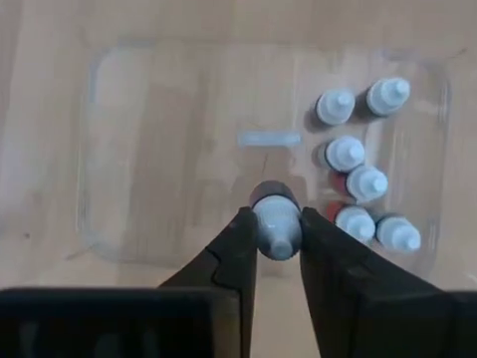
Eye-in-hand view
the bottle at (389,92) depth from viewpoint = 15.2 centimetres
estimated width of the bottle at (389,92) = 2.2 centimetres
